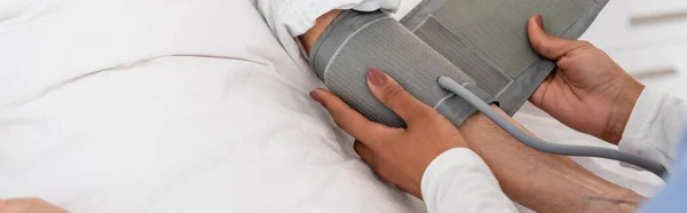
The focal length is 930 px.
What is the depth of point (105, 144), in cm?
96.9
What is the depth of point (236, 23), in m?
1.10
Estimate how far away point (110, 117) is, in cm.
98.3
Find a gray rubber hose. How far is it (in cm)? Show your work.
Pixel: (543, 143)
Opposite edges: (437, 79), (662, 178)
Span in the image = √((662 − 437)² + (178 − 79)²) = 246 px
Physical span ≈ 27.0 cm
Depth = focal length × physical span / span in the image = 930 × 27.0 / 246 = 102.1 cm
